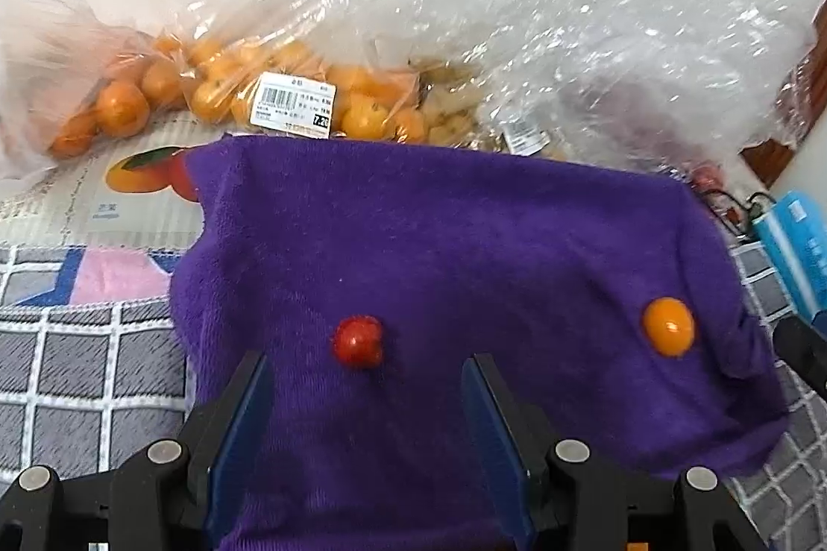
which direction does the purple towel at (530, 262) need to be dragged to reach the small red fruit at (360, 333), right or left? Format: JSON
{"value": "left"}
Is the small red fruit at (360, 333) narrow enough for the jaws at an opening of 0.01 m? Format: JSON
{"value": false}
